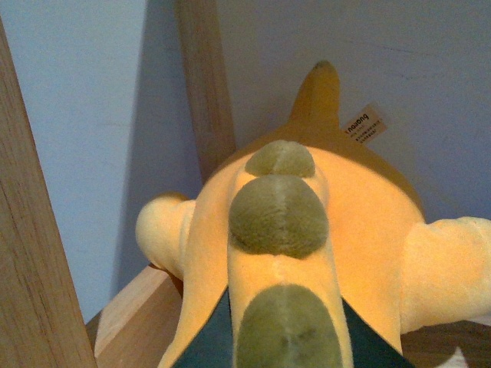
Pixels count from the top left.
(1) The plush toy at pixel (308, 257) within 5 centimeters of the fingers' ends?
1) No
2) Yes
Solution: 2
